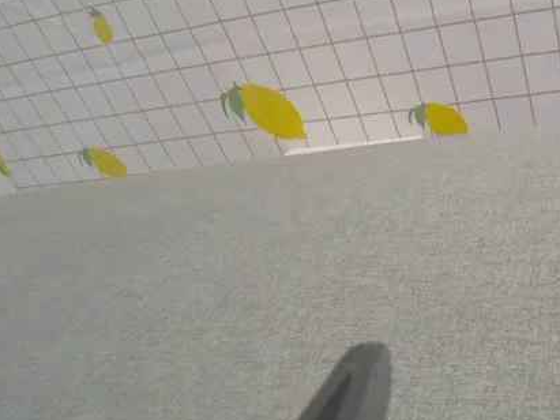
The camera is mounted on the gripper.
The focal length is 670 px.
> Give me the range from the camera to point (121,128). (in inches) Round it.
Around 44 inches
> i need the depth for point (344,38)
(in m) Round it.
Around 0.87 meters
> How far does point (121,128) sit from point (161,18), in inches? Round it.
Around 8 inches
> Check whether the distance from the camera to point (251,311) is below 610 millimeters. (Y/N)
Y
